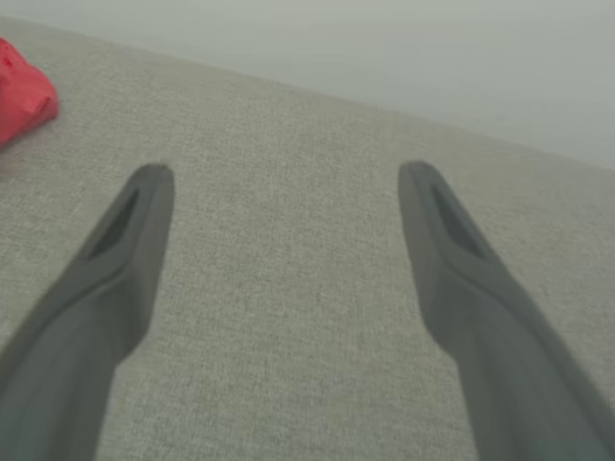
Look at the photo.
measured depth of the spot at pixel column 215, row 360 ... 243 millimetres
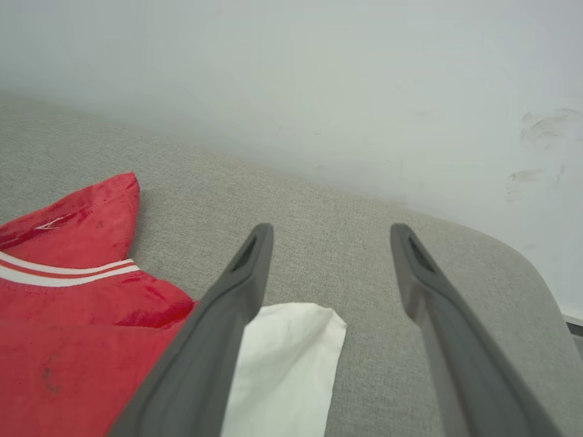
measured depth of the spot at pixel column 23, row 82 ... 654 millimetres
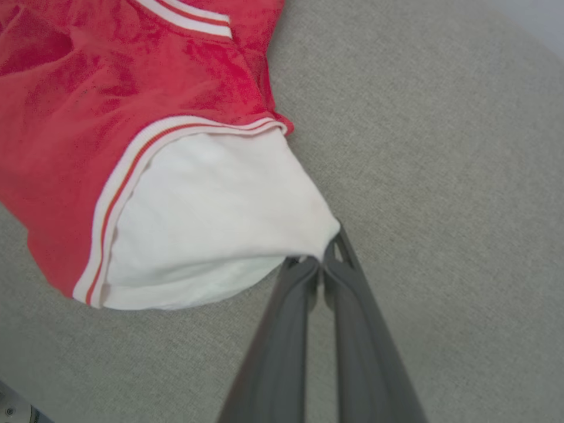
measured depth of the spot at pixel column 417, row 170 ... 205 millimetres
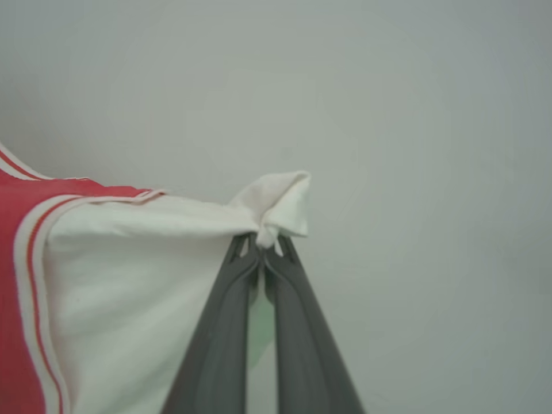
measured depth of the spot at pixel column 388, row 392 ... 361 millimetres
